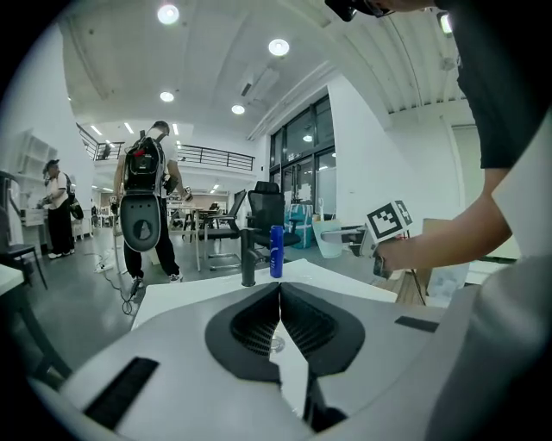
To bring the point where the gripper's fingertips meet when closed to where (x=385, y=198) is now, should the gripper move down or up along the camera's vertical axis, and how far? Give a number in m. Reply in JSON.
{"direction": "up", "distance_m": 0.425}

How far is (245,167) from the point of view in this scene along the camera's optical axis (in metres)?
5.974

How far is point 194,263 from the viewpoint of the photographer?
4.936ft

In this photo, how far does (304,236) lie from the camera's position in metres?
2.431

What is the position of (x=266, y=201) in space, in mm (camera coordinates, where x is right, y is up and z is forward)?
(-126, 224, 1692)

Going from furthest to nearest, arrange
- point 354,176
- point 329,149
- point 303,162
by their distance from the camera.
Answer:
point 303,162 → point 329,149 → point 354,176

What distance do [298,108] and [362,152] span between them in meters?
3.058

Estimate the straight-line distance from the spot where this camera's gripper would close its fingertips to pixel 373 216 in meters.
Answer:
0.210

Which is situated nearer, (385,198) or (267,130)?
(385,198)

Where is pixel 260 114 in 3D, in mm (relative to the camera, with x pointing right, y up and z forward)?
(-686, 4619, 4788)

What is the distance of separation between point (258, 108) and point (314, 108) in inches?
96.54

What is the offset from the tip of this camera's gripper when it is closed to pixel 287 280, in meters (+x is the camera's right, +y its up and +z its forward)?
(0.029, -0.151, 0.298)

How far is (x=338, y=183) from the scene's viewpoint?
268.0 centimetres

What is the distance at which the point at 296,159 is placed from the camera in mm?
4072

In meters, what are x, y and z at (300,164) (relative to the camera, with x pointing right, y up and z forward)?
(0.788, 1.810, 4.052)

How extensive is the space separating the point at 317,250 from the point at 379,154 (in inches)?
86.55

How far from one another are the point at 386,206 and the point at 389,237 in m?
0.056

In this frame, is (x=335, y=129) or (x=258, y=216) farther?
(x=335, y=129)

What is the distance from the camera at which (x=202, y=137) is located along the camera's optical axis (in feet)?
15.652

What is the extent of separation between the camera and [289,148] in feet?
14.984

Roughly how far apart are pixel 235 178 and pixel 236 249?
4.231 m

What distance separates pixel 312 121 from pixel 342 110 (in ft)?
4.396

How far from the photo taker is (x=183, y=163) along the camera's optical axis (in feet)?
14.300

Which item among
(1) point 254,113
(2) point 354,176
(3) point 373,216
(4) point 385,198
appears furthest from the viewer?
(1) point 254,113

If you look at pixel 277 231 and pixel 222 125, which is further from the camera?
pixel 222 125

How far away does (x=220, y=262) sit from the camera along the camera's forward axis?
63.95 inches

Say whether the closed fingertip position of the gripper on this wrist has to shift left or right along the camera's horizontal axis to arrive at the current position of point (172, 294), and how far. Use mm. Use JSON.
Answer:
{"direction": "left", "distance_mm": 284}
